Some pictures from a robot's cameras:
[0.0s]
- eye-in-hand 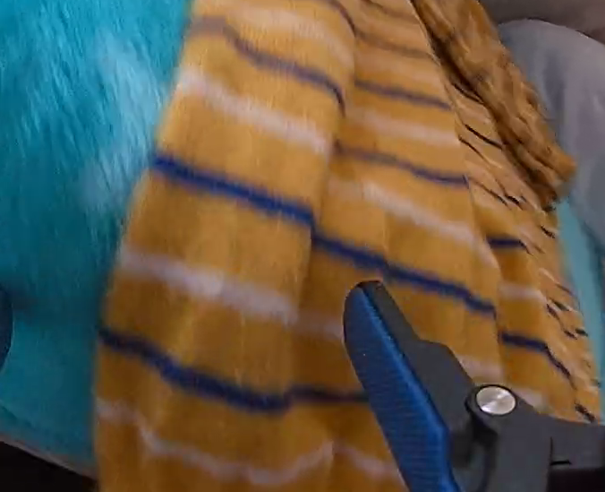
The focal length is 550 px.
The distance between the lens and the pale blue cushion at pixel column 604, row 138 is 58.3 centimetres.
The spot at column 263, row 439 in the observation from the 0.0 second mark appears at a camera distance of 11.5 centimetres.
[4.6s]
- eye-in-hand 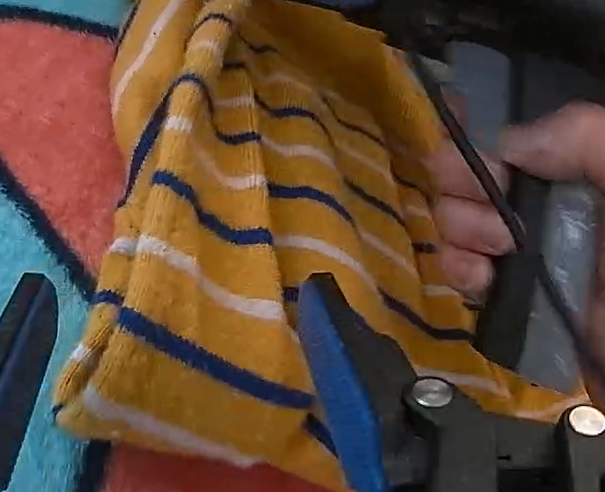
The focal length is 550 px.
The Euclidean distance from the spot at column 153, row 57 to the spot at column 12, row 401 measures 15.9 centimetres.
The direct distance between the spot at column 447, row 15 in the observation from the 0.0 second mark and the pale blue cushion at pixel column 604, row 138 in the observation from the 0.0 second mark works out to 35.8 centimetres.
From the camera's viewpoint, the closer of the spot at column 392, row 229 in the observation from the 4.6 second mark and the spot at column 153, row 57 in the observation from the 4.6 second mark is the spot at column 153, row 57 in the observation from the 4.6 second mark.
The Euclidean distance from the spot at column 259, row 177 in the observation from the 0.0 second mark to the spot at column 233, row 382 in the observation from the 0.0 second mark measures 4.4 centimetres.
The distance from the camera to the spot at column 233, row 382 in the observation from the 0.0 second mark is 11.0 centimetres.
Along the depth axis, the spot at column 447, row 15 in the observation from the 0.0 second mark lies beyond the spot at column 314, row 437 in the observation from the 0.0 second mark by 22.0 centimetres.
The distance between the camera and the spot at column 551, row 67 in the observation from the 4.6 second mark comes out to 15.5 centimetres.
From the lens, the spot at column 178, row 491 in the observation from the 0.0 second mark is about 11.0 centimetres away.
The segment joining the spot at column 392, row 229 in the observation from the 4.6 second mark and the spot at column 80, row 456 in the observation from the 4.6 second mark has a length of 16.4 centimetres.
